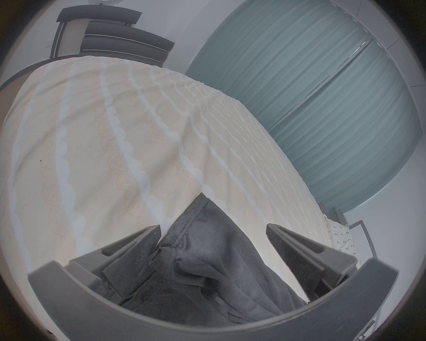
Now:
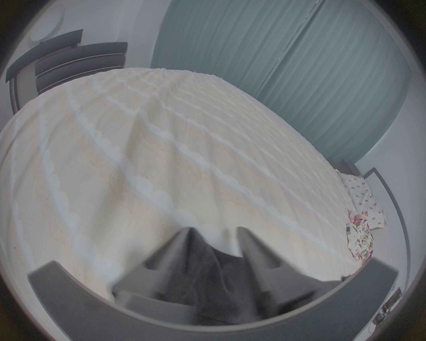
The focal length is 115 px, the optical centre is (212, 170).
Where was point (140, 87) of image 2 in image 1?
[185, 94]
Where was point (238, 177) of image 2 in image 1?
[242, 182]
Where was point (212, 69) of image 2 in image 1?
[238, 95]
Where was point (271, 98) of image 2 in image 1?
[281, 136]
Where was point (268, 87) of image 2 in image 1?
[282, 125]
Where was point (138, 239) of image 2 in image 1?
[179, 191]
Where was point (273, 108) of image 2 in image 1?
[281, 144]
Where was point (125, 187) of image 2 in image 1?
[177, 158]
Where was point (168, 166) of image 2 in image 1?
[203, 157]
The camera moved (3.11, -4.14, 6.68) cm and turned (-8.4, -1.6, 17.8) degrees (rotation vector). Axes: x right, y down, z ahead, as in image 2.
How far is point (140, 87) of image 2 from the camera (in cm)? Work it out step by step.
Match in image 1: (185, 94)
Lens distortion: too large to triangulate
Depth by eye ≈ 23.7 cm
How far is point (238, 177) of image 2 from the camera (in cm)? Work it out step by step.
Match in image 1: (242, 182)
Lens distortion: small
Without the rotation = (242, 182) rotated by (8.4, 1.6, -17.8) degrees = (245, 155)
Disparity in y = 155 − 177 = -22 px
Pixels from centre = 155 − 170 = -15 px
Depth = (focal length × move down − pixels from centre × move ahead) ÷ disparity = (115 × (-4.14) − (-15) × 6.68) ÷ (-22) = (-476.1 − (-100.2)) ÷ (-22) = -375.9 ÷ (-22) = 17.1 cm
